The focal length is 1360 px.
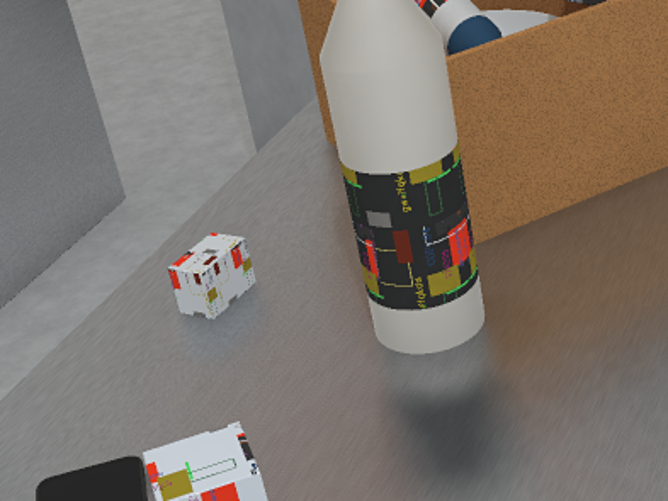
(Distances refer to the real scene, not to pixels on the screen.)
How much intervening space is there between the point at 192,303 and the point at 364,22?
1.066 feet

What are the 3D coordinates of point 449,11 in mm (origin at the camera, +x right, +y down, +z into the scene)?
(107, -221, 1260)

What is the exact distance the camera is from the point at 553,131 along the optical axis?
1.164 m

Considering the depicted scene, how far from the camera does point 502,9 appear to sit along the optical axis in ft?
4.734

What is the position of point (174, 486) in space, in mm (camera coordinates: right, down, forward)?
(-102, 152, 881)

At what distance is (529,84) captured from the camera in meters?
1.136

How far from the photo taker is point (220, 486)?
2.865 ft

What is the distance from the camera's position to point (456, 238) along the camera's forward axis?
1.007 meters

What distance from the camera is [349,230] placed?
1239mm

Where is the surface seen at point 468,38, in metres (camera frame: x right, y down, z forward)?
(0.122, -0.193, 1.237)

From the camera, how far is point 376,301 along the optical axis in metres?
1.040

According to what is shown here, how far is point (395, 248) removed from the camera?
0.999 metres

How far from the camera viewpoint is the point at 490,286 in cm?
110.9

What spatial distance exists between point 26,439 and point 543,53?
1.686 ft
